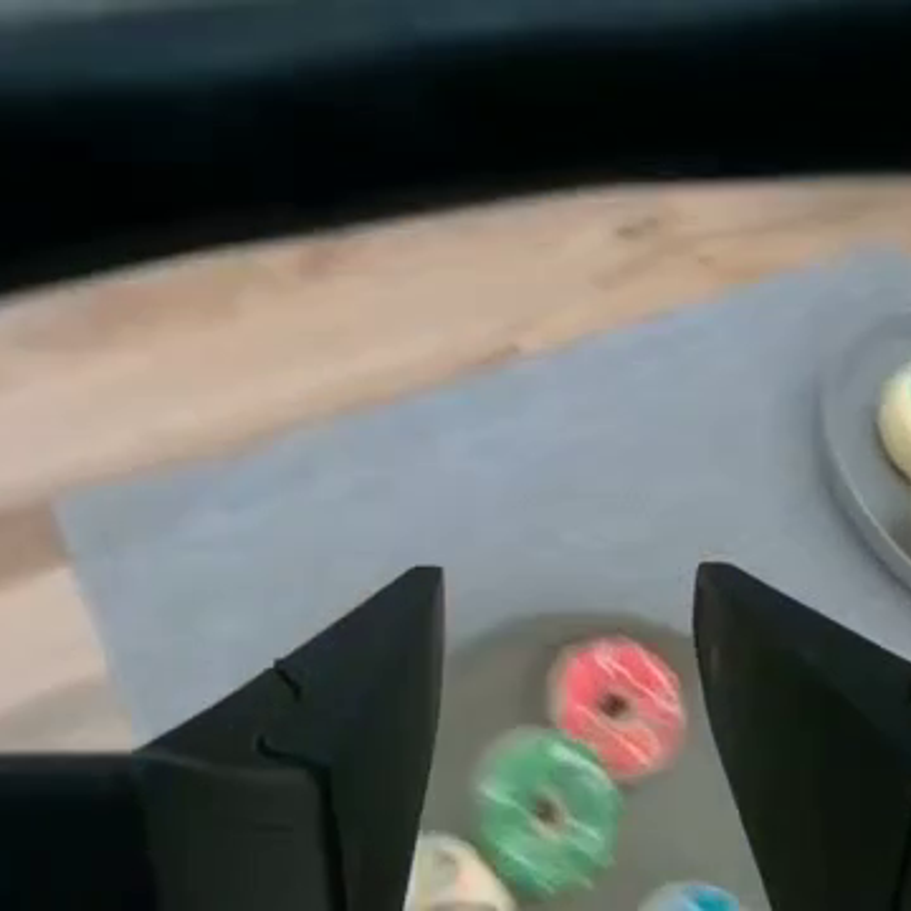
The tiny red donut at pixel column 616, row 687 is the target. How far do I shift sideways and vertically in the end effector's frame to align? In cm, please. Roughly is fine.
To line the gripper up with the tiny red donut at pixel column 616, row 687 in its own frame, it should move 3 cm right and 12 cm down.
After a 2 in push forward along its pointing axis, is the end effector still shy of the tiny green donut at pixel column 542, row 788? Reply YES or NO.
YES.
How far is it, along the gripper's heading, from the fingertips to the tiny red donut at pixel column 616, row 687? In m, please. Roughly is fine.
The tiny red donut at pixel column 616, row 687 is 0.16 m ahead.
